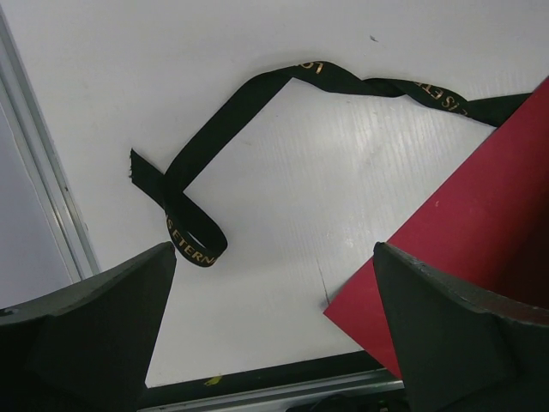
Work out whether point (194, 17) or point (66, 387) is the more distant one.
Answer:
point (194, 17)
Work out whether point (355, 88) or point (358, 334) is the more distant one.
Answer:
point (358, 334)
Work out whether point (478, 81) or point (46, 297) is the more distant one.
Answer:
point (478, 81)
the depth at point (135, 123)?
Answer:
11.6 inches
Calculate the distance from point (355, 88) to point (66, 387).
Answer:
10.3 inches
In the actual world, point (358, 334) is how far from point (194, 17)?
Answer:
12.3 inches
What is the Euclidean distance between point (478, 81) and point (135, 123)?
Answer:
11.3 inches
